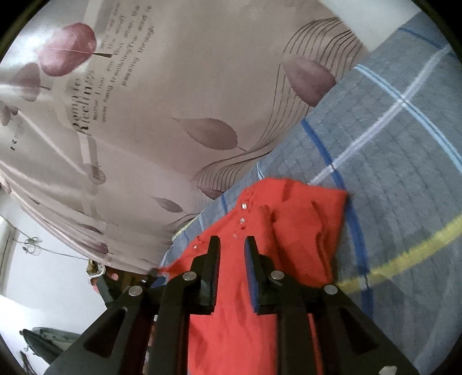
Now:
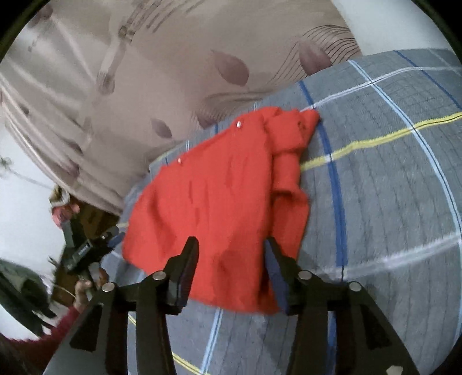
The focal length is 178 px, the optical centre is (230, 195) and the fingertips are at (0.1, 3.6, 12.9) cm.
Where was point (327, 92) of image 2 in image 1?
[346, 136]
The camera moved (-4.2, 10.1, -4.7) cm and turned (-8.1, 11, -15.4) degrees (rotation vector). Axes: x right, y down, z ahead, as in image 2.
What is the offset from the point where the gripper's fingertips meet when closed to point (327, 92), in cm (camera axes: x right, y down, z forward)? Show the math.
In image 1: (346, 136)
Lens distortion: too large to triangulate
Depth by eye ≈ 19.8 cm
Right of the camera ≈ 14.1 cm
Down from the camera ≈ -15.0 cm
From the fingertips = (right, down, depth) - fingertips = (14.1, -15.0, 19.8) - (0.1, 3.6, 12.9) = (14.0, -18.6, 6.9) cm
Between the fingers? no
